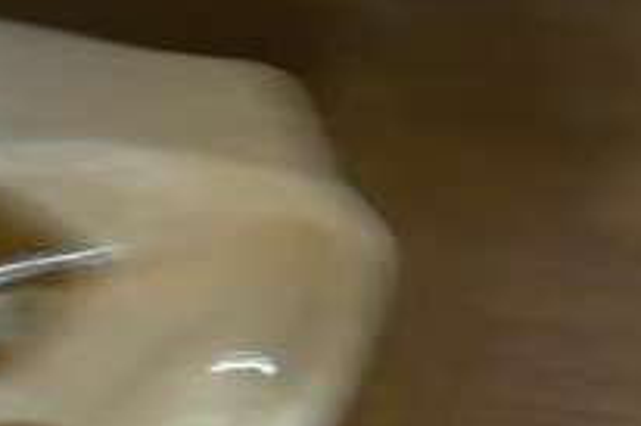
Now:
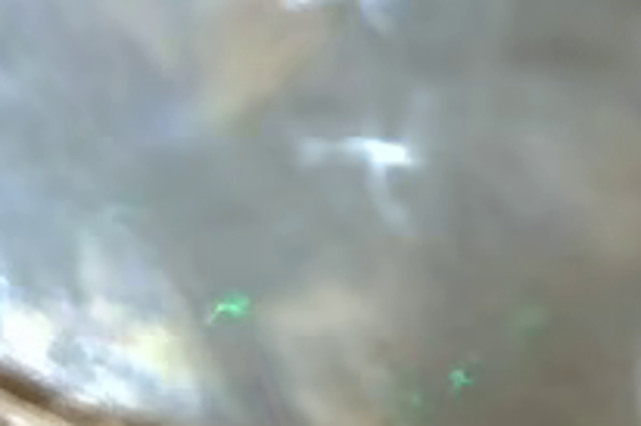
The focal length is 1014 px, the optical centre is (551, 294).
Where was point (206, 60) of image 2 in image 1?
out of view
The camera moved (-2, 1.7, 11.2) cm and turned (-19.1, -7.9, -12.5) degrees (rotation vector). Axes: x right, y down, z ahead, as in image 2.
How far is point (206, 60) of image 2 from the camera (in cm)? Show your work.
Match in image 1: out of view, so can't triangulate
Depth ≈ 10.5 cm
